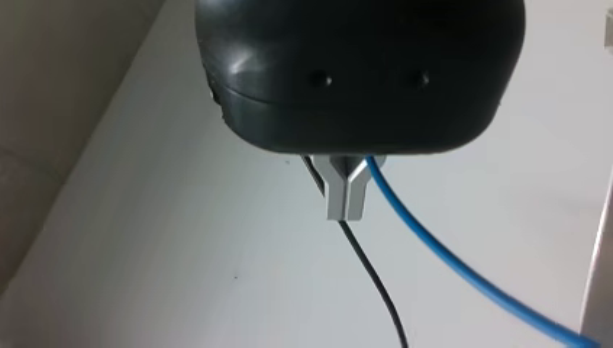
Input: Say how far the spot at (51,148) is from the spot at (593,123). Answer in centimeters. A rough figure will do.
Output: About 73 centimeters.
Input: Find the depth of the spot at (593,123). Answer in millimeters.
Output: About 357 millimeters.
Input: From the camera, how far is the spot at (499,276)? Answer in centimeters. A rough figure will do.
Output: About 34 centimeters.
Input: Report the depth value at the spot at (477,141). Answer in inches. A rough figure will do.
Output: About 16 inches.
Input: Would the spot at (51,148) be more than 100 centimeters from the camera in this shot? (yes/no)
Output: No.
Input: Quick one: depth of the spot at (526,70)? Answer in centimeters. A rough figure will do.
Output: About 41 centimeters.
